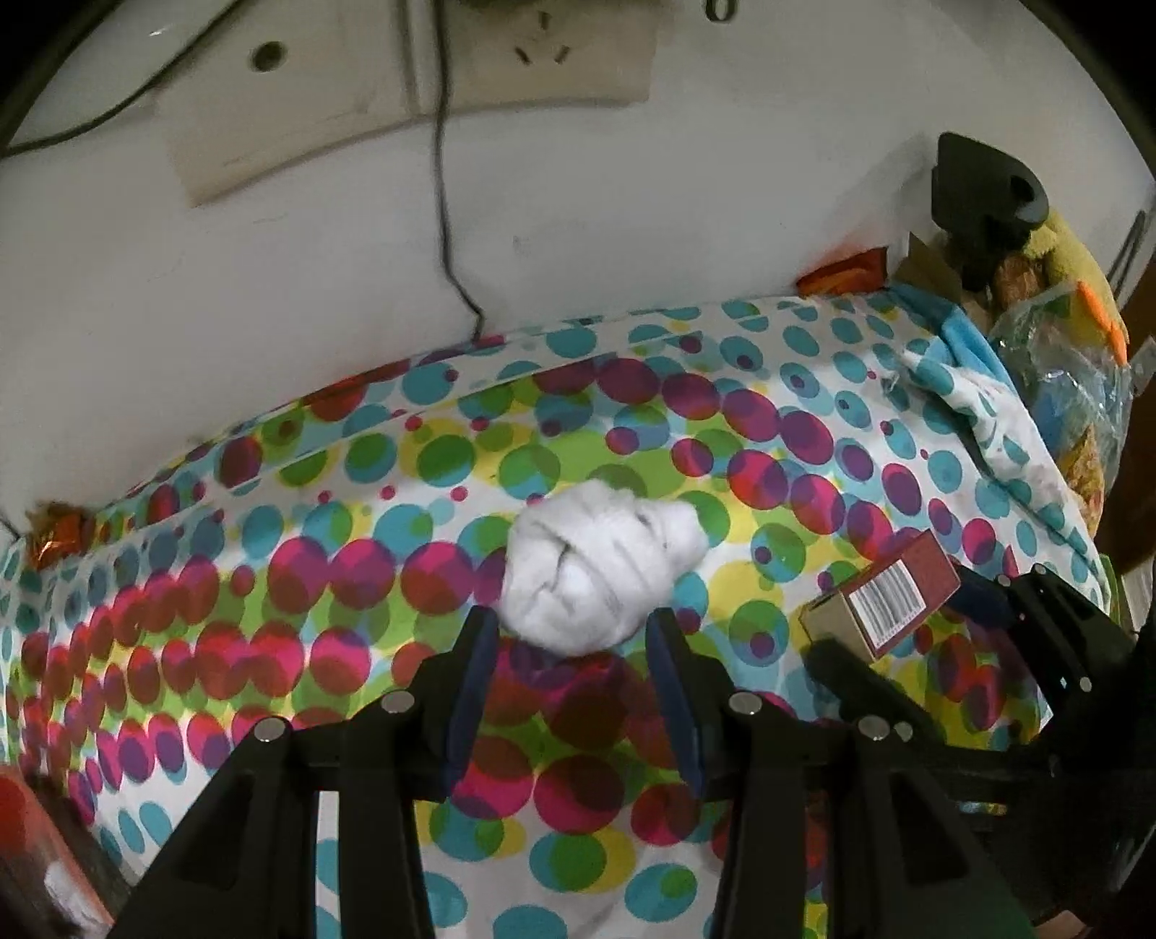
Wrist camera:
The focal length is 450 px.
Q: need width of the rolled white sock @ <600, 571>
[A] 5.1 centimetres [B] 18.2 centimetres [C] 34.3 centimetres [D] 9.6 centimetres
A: A
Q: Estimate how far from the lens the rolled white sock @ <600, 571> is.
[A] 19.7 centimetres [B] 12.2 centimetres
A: B
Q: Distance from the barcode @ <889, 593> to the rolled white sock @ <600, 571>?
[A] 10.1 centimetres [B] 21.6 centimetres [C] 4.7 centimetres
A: A
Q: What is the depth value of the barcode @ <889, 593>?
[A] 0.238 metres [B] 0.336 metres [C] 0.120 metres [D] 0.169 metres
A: C
